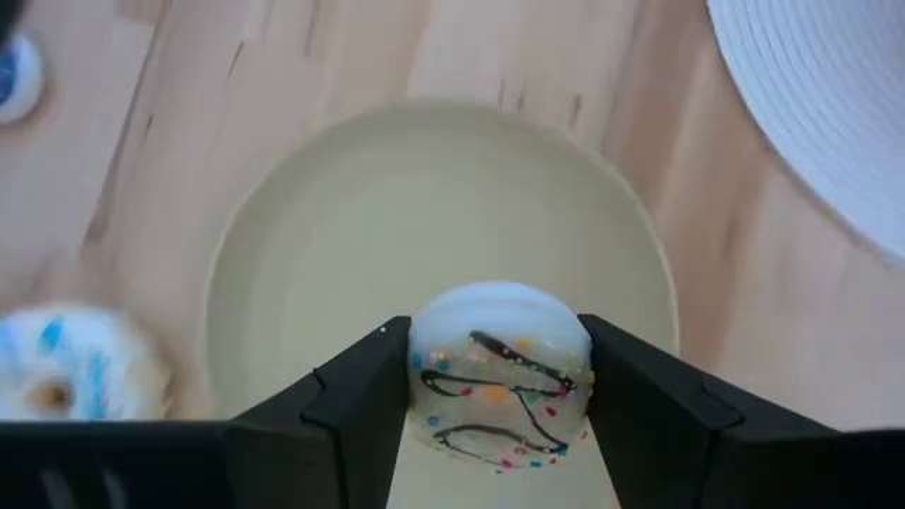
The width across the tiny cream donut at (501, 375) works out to 3.7 cm.
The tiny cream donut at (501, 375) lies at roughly 8.7 cm from the camera.
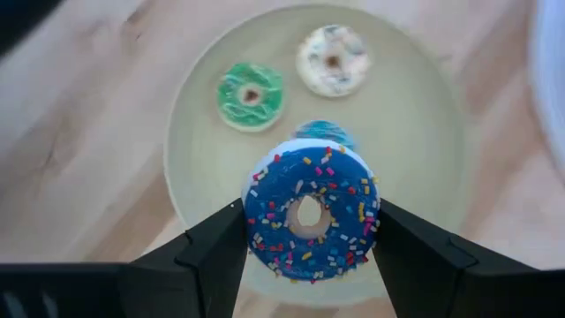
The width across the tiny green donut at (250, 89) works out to 4.4 cm.
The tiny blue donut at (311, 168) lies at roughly 8.9 cm from the camera.
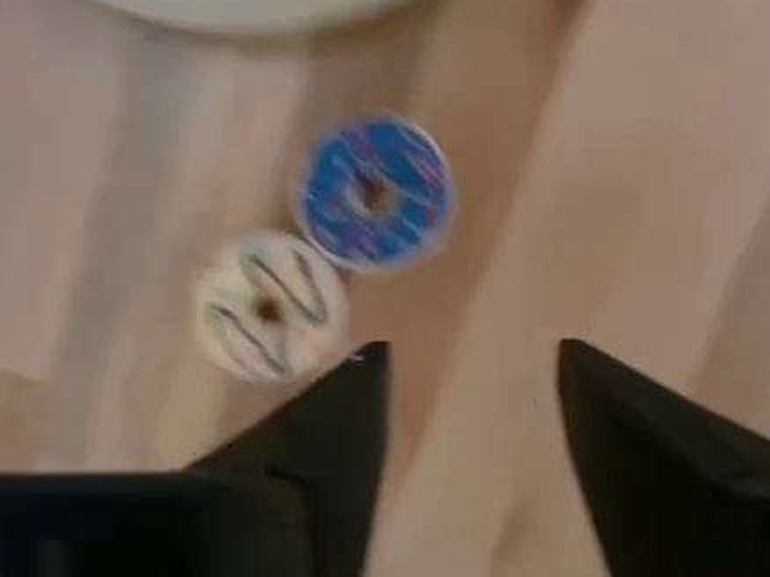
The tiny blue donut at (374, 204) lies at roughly 17.5 cm from the camera.
